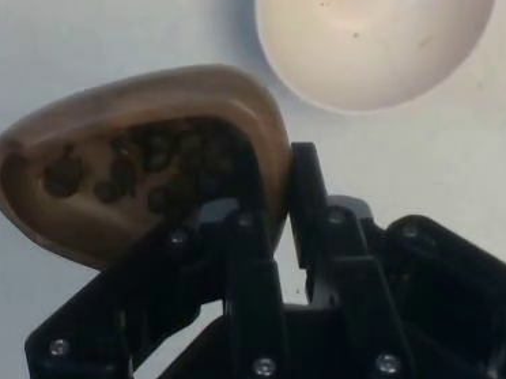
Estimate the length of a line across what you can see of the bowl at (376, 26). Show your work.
Physical size ≈ 11.4 cm
Edge pixels: (259, 34), (482, 34)
Size in pixels = 482 - 259 = 223 px
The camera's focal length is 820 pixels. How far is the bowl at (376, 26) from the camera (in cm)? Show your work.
Depth = focal length × physical size / size in pixels = 820 × 11.4 / 223 = 41.9 cm
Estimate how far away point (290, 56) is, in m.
0.445
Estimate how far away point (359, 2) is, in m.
0.459
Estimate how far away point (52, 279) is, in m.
0.567
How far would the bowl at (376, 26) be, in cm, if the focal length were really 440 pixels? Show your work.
Depth = focal length × physical size / size in pixels = 440 × 11.4 / 223 = 22.5 cm
